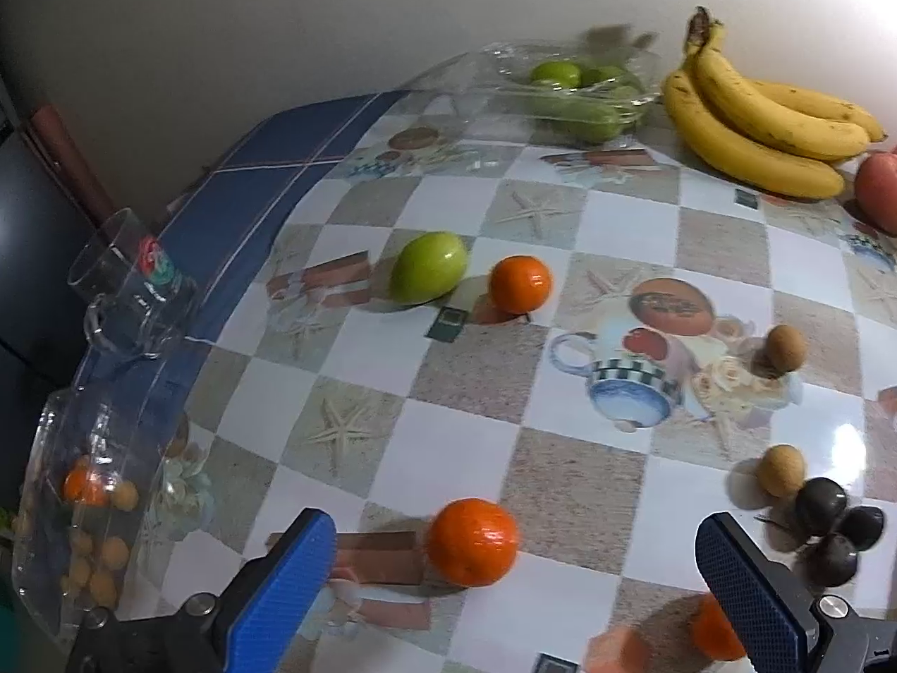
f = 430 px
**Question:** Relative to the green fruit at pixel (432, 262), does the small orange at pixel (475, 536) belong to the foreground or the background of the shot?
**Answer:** The foreground.

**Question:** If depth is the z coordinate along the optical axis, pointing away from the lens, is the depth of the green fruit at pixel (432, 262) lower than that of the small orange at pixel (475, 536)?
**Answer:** No.

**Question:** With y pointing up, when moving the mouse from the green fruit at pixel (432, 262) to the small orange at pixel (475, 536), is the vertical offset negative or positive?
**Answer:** Negative.

